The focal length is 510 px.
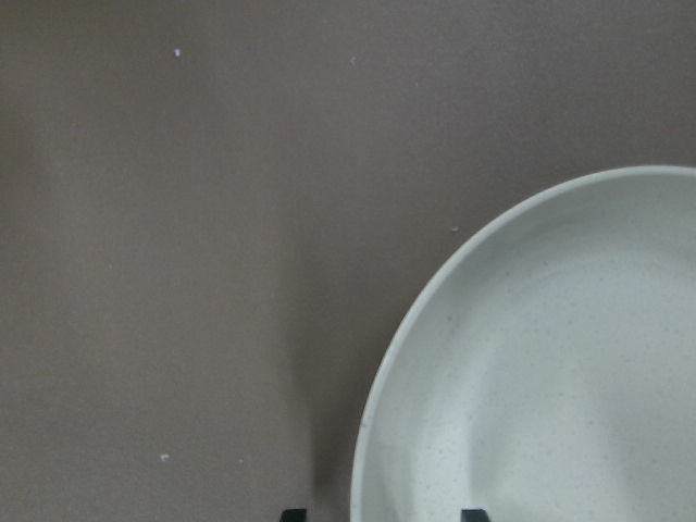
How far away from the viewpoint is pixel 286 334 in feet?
0.548

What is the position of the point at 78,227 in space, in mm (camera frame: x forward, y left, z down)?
(162, 87, -12)

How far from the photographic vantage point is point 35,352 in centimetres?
15.9

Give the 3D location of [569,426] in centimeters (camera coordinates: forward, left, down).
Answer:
(17.2, -7.5, 5.5)

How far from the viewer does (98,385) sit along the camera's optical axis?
0.160 metres

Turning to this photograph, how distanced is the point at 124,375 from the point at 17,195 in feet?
0.220

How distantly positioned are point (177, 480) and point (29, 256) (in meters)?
0.085

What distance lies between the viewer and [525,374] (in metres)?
0.172

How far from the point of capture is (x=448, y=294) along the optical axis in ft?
0.541

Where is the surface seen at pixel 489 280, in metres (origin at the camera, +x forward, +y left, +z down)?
(0.169, -0.047, 0.005)

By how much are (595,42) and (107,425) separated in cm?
21.5

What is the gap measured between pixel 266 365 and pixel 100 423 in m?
0.055

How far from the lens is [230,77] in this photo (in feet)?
0.560

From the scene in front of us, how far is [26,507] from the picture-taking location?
15.5cm

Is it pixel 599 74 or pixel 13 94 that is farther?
pixel 599 74

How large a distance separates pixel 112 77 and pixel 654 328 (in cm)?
20.4

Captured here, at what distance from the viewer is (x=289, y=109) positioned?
0.172 meters

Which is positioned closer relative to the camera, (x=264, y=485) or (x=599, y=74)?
(x=264, y=485)

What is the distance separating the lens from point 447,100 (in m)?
0.178

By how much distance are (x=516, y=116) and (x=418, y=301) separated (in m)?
0.076
